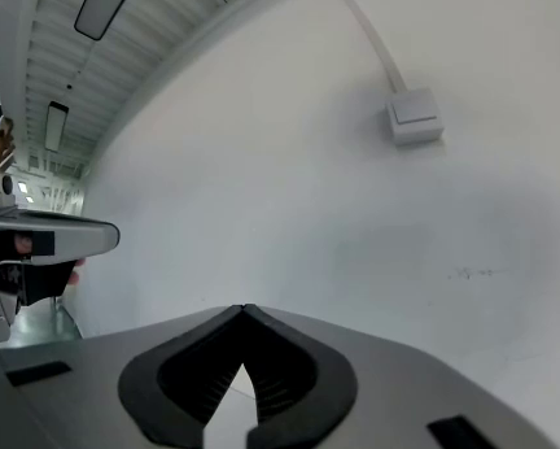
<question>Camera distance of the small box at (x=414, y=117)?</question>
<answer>271 millimeters</answer>
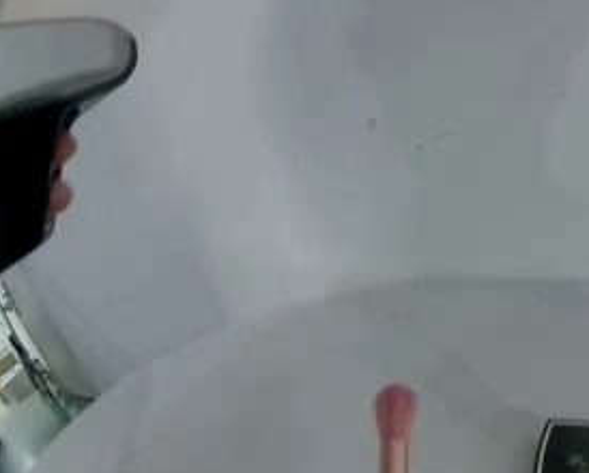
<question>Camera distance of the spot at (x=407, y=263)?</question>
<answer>438 millimeters</answer>
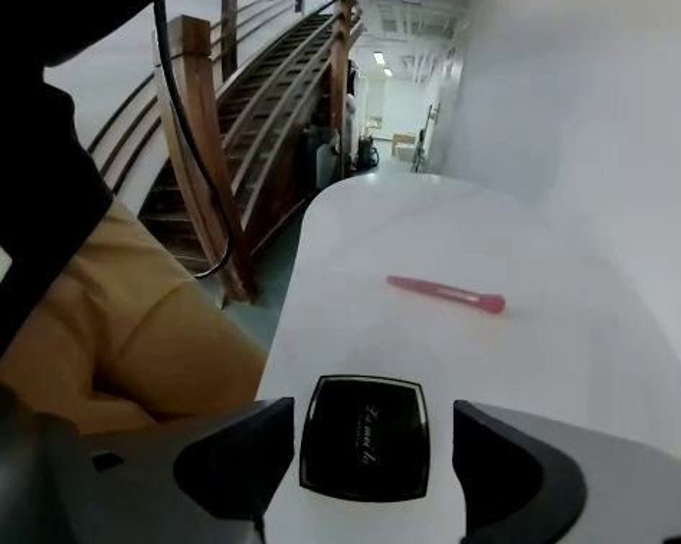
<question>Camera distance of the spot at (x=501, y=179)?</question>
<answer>836 millimeters</answer>
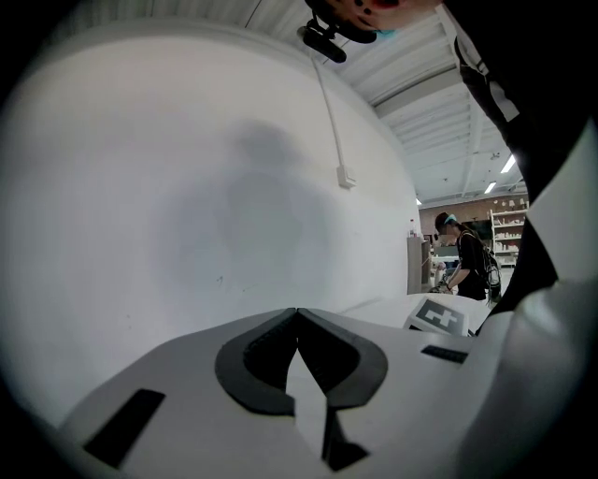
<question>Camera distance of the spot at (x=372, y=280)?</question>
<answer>707 millimeters</answer>
